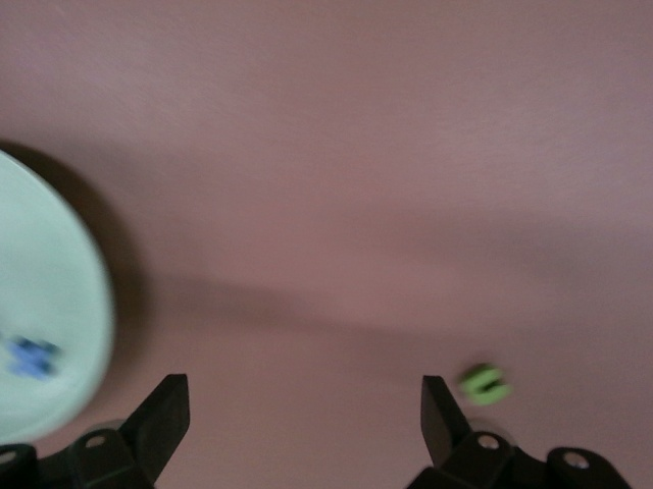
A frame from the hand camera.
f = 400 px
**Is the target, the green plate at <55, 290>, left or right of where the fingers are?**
left

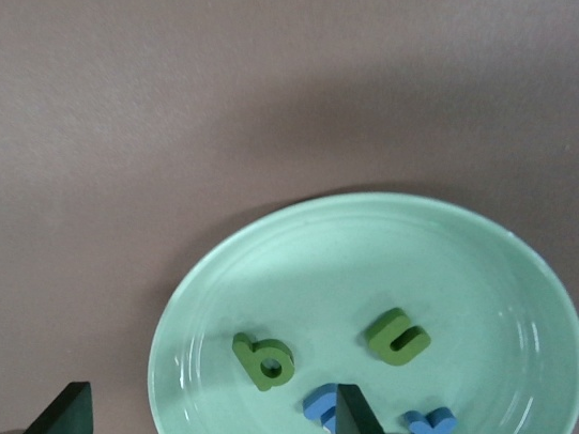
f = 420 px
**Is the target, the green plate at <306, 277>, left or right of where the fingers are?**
right

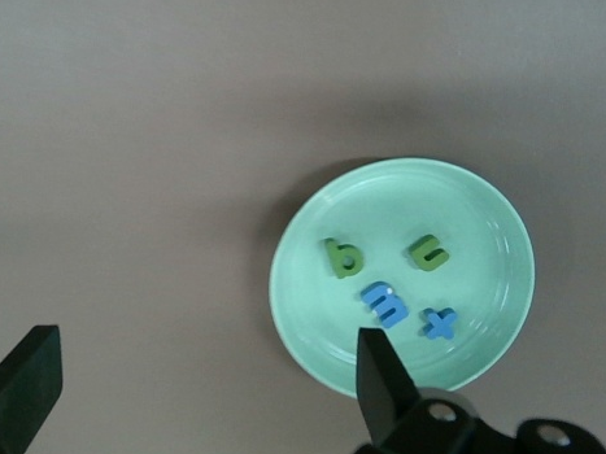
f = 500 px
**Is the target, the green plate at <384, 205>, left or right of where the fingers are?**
right

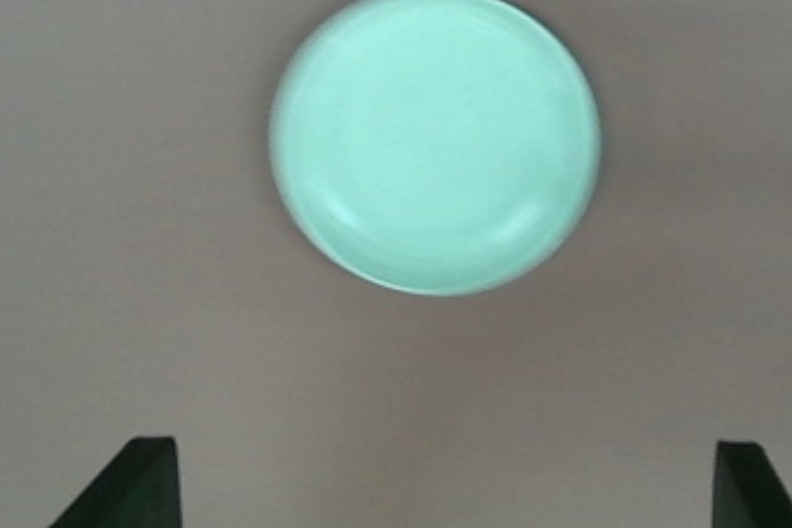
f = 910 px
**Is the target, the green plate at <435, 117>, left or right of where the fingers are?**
left

